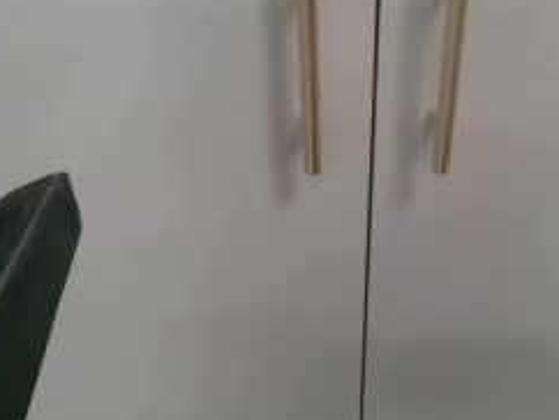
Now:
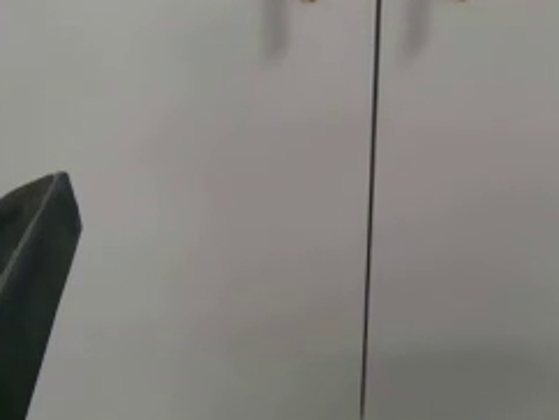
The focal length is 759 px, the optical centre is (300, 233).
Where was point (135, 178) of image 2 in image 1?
[159, 297]
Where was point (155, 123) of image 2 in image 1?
[178, 256]
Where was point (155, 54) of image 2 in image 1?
[179, 205]
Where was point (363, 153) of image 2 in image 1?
[359, 277]
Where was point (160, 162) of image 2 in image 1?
[181, 285]
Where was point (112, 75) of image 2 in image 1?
[141, 220]
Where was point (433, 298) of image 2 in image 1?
[421, 387]
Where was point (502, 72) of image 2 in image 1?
[479, 217]
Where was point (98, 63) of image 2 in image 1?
[130, 212]
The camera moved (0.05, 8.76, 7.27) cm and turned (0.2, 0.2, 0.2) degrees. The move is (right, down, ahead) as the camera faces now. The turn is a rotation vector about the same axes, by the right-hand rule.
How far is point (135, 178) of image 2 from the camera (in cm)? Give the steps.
Match in image 1: (159, 297)
Lens distortion: small
Corrected for the turn = (159, 297) rotated by (-0.2, -0.2, -0.2) degrees = (156, 300)
Shift in y = 300 − 178 = 122 px
Pixels from centre = 300 − 233 = 67 px
Depth = (focal length × move down − pixels from centre × move ahead) / shift = (759 × 8.76 − 67 × 7.27) / 122 = (6648.84 − 487.09) / 122 = 6161.75 / 122 = 50.5 cm
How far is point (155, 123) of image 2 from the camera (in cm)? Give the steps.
Match in image 1: (178, 256)
Lens distortion: small
Corrected for the turn = (178, 256) rotated by (-0.2, -0.2, -0.2) degrees = (175, 259)
Shift in y = 259 − 123 = 136 px
Pixels from centre = 259 − 233 = 26 px
Depth = (focal length × move down − pixels from centre × move ahead) / shift = (759 × 8.76 − 26 × 7.27) / 136 = (6648.84 − 189.02) / 136 = 6459.82 / 136 = 47.5 cm
